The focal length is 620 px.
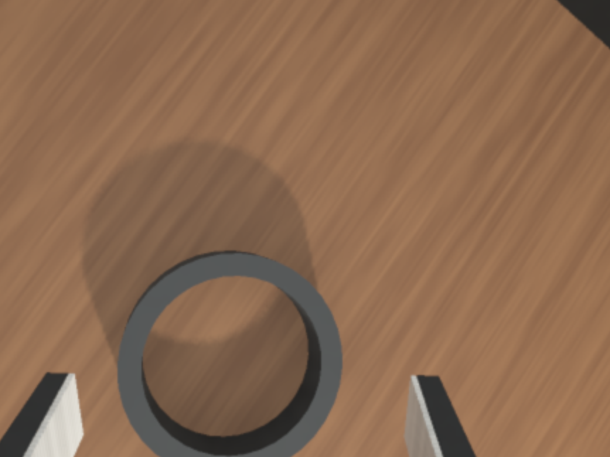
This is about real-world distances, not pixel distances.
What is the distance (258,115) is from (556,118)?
15.4 cm

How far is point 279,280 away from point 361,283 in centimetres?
5.1

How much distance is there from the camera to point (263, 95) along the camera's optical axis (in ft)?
0.927

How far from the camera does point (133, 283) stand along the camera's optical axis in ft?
0.887

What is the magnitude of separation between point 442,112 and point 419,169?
30 mm

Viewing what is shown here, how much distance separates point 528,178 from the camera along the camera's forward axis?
0.315m

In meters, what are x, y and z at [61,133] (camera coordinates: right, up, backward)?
(-0.105, 0.041, -0.262)

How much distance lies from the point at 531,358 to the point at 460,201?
8.9cm

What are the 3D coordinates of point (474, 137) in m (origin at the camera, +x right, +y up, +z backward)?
(0.084, 0.045, -0.308)

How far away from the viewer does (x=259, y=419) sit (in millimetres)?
285

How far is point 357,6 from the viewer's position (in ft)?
0.959

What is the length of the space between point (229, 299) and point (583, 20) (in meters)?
0.645

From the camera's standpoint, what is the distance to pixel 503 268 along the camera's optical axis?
31.3cm

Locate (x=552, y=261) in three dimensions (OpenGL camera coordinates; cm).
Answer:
(12.7, -1.7, -31.9)

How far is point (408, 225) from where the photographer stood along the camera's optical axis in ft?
0.985

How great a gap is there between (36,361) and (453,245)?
0.200 meters

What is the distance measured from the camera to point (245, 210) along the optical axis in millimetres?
281

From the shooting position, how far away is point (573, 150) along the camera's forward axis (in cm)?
32.1
